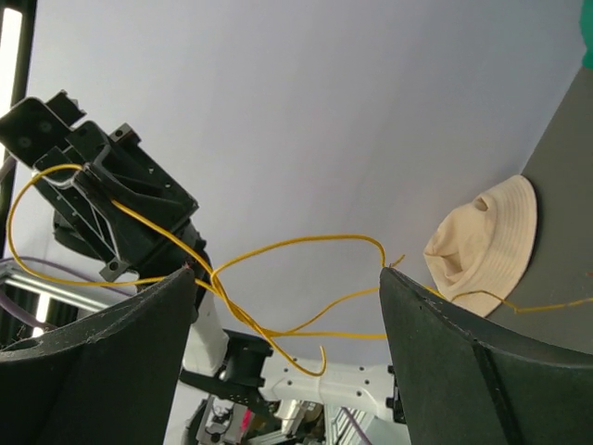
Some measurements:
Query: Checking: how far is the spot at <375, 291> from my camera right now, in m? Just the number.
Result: 0.812
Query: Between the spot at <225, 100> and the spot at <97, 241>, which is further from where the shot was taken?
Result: spot at <225, 100>
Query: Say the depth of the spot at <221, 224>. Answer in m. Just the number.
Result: 0.774
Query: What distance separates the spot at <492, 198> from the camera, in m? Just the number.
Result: 0.635
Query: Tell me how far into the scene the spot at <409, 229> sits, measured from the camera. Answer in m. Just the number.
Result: 0.763
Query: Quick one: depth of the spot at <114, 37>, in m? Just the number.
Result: 0.664
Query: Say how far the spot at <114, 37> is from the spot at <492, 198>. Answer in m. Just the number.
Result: 0.746
